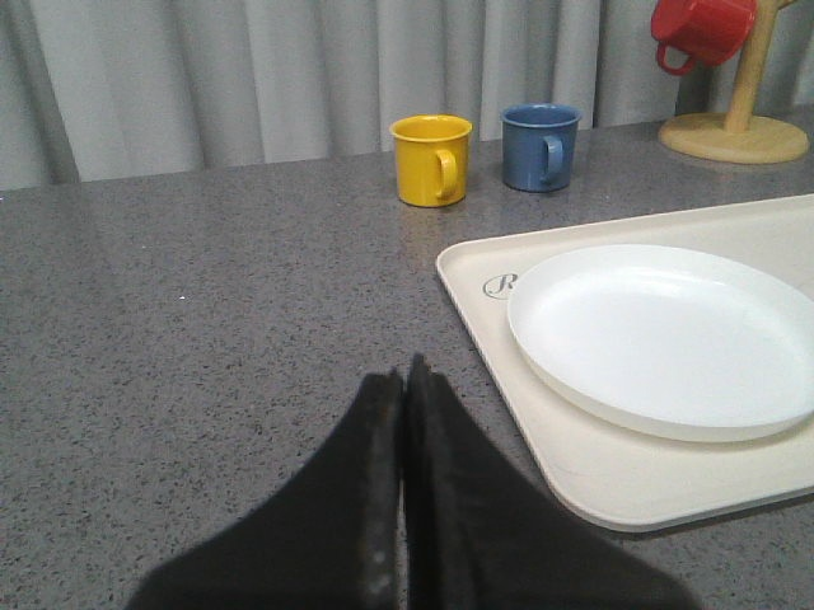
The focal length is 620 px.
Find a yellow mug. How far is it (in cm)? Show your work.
Pixel: (439, 153)
Edge pixels: (396, 160), (467, 160)
Apparent size = 467 − 396 = 71 px
Real size ≈ 6.7 cm
Distance = focal length × real size ÷ apparent size = 620 × 6.7 ÷ 71 = 58.5 cm
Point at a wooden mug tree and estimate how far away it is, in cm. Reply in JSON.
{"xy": [735, 136], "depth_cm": 70.1}
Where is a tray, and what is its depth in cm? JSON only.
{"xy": [626, 479], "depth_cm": 29.8}
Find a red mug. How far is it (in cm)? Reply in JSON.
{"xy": [705, 28], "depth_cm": 61.7}
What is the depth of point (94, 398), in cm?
36.5
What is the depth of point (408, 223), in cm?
56.3
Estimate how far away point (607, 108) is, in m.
0.784
